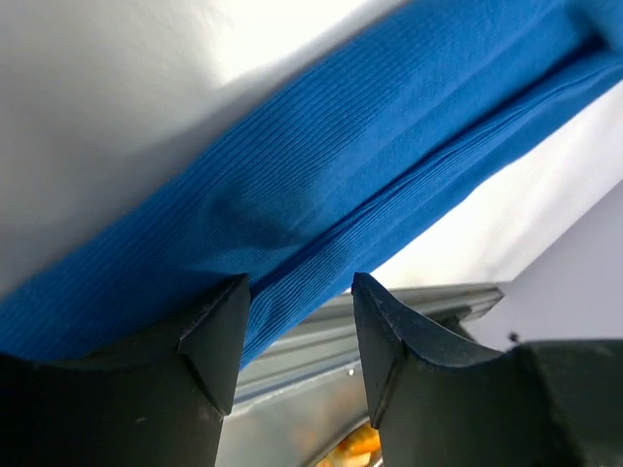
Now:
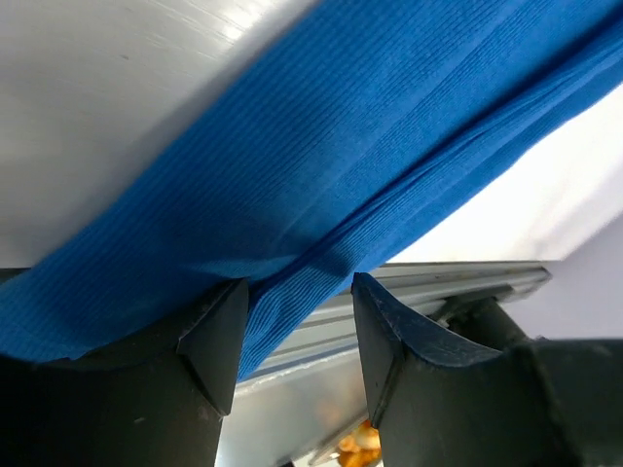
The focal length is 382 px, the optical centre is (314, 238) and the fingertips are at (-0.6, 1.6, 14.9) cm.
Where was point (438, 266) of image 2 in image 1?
[403, 291]
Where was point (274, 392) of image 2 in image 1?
[247, 421]
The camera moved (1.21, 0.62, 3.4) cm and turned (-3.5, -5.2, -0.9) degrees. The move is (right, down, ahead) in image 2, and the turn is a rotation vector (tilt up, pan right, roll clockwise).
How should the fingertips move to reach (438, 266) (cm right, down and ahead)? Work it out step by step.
Same point in image 1: (403, 291)
Lens distortion: small
Without the rotation = (403, 291) rotated by (3.5, 5.2, 0.9) degrees = (439, 270)
Shift in y = 270 − 266 = 4 px, too small to triangulate
Depth ≈ 27.9 cm
Right of the camera = (x − centre x) × depth ÷ focal length = (438 − 314) × 27.9 ÷ 382 = 9.1 cm
Down from the camera = (y − centre y) × depth ÷ focal length = (266 − 238) × 27.9 ÷ 382 = 2.0 cm
Offset = (right, down, depth) − fingertips = (9.1, 2.0, 27.9) − (-0.6, 1.6, 14.9) = (9.7, 0.4, 13.0) cm
Would the fingertips close on that exact spot? no
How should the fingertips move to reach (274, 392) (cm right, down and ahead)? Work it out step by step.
Same point in image 1: (247, 421)
Lens distortion: small
Without the rotation = (247, 421) rotated by (3.5, 5.2, 0.9) degrees = (281, 390)
Shift in x = 281 − 274 = 7 px, too small to triangulate
Depth ≈ 30.4 cm
Right of the camera = (x − centre x) × depth ÷ focal length = (274 − 314) × 30.4 ÷ 382 = -3.2 cm
Down from the camera = (y − centre y) × depth ÷ focal length = (392 − 238) × 30.4 ÷ 382 = 12.3 cm
Offset = (right, down, depth) − fingertips = (-3.2, 12.3, 30.4) − (-0.6, 1.6, 14.9) = (-2.6, 10.7, 15.5) cm
Would the fingertips close on that exact spot? no
